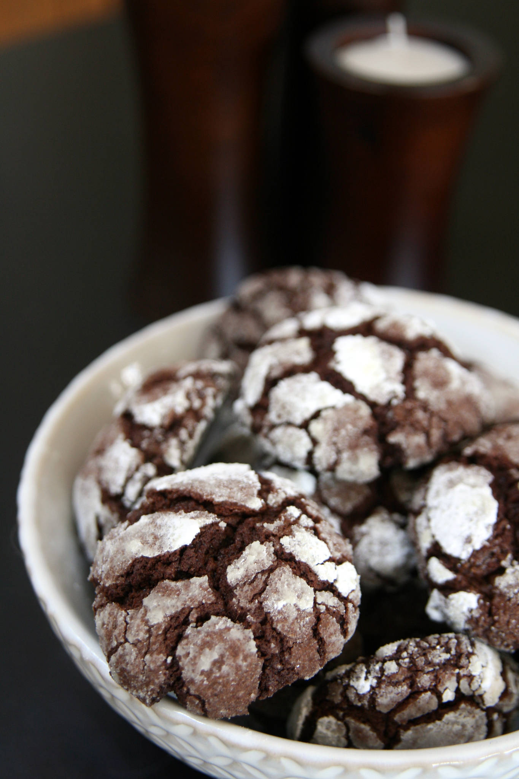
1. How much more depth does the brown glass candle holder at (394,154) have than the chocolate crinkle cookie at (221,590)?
9.5 centimetres
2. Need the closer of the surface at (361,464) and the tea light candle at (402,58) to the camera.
The surface at (361,464)
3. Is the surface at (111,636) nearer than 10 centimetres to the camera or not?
No
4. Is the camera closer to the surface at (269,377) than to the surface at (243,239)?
Yes
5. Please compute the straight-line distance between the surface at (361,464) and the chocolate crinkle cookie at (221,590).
4.2 centimetres
